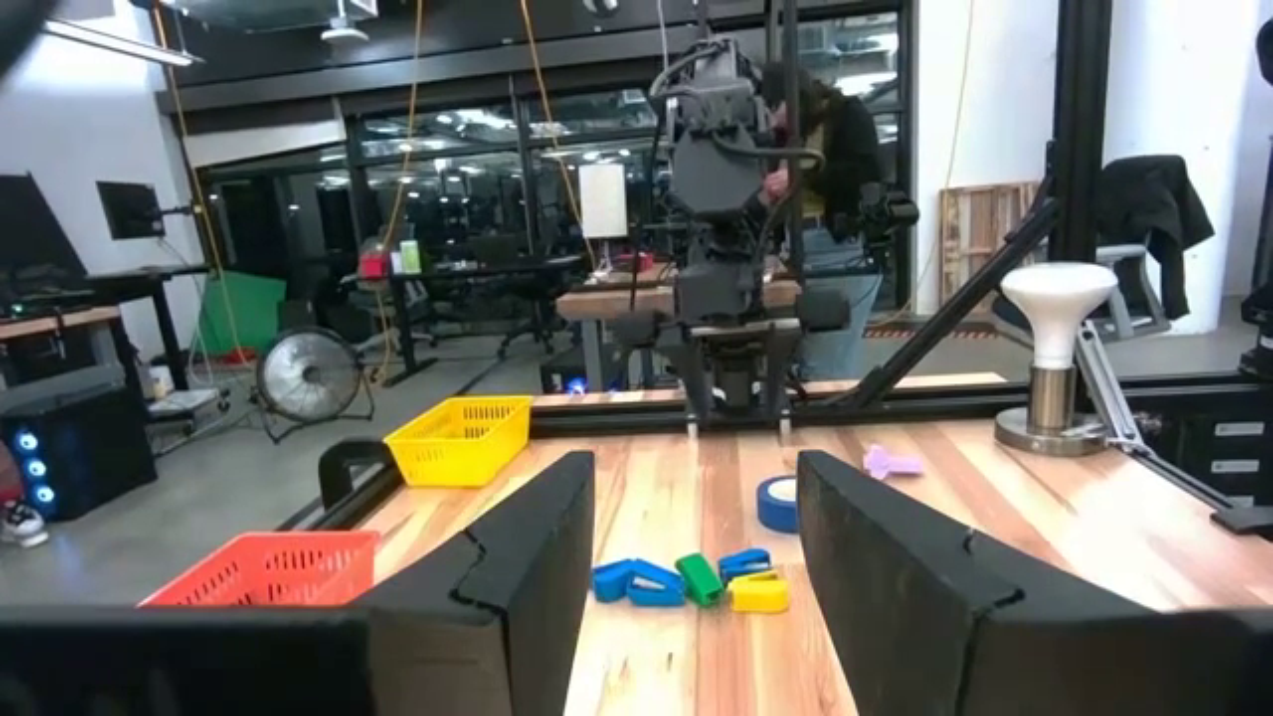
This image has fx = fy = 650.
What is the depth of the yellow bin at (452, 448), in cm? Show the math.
Actual span ~ 15.3 cm
Edge pixels: (386, 441), (526, 441)
Span in the image = 526 - 386 = 140 px
Depth = focal length * actual span / span in the image = 650 * 15.3 / 140 = 71.0 cm
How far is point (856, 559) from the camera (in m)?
0.083
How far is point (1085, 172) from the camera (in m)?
0.657
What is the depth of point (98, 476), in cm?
290.1
